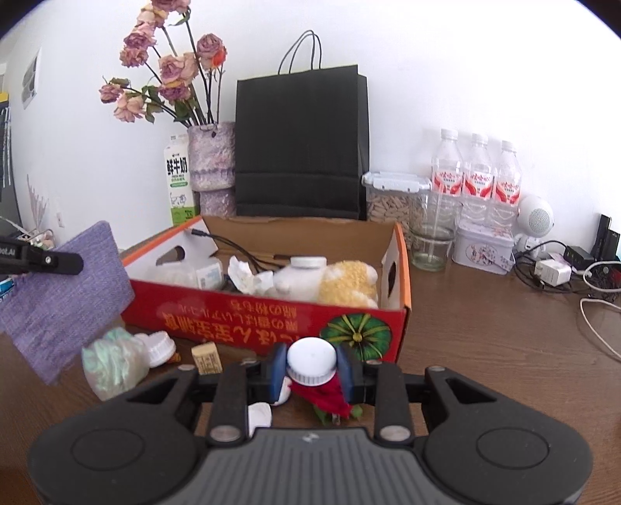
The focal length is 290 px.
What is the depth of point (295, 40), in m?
0.471
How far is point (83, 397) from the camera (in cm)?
20.2
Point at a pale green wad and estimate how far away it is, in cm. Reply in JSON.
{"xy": [112, 362], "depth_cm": 19.3}
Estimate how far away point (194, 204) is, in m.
0.656
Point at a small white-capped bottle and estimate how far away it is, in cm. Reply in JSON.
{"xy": [311, 359], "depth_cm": 12.7}
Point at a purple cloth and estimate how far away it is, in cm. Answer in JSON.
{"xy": [65, 298], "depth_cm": 18.1}
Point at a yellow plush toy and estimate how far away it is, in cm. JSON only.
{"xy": [349, 285], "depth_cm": 27.9}
